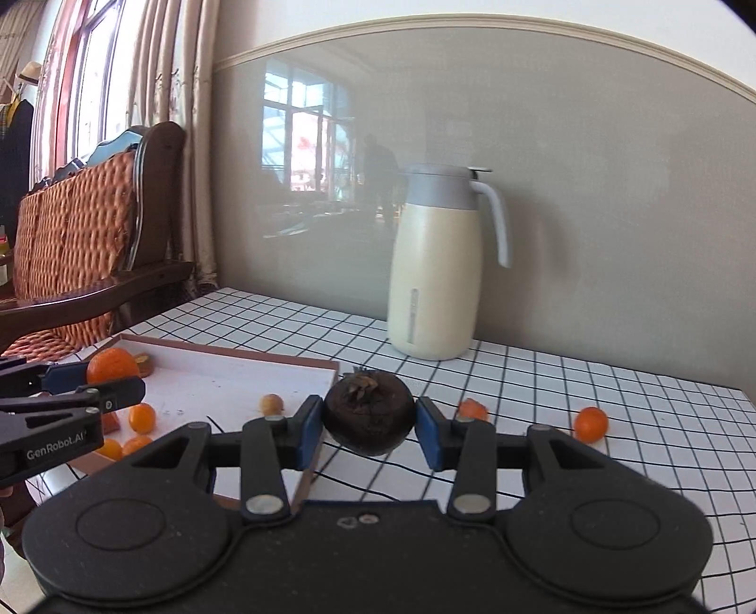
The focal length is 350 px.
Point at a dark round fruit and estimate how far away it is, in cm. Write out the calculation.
Pixel: (368, 410)
Opposite edges: (335, 440), (404, 383)
Span in pixels = √((404 − 335)² + (440 − 383)²) = 89 px
Actual span ≈ 3.5 cm
Distance = focal length × actual span ÷ span in pixels = 350 × 3.5 ÷ 89 = 13.8 cm
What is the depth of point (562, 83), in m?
0.412
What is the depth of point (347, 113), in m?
0.582
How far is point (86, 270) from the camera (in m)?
0.711
